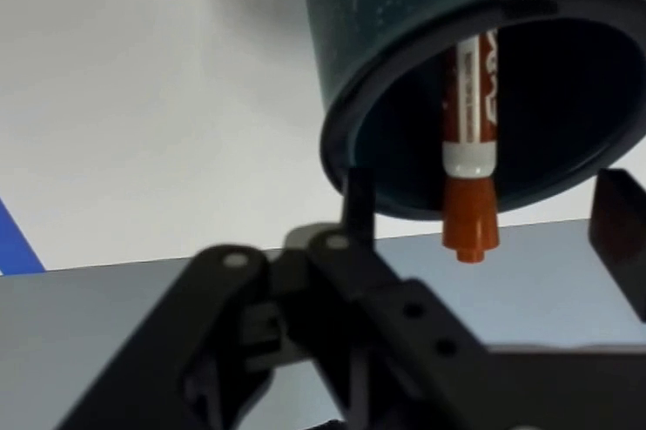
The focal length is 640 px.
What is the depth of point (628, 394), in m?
0.087
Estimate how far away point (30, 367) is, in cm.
99.0
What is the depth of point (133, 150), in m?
0.304
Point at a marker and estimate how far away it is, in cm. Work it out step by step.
Location: (472, 56)
Opposite edges: (442, 146), (495, 146)
Size in the image = 495 - 442 = 53 px
Real size ~ 1.6 cm
Depth = focal length * real size / size in the image = 640 * 1.6 / 53 = 19.3 cm
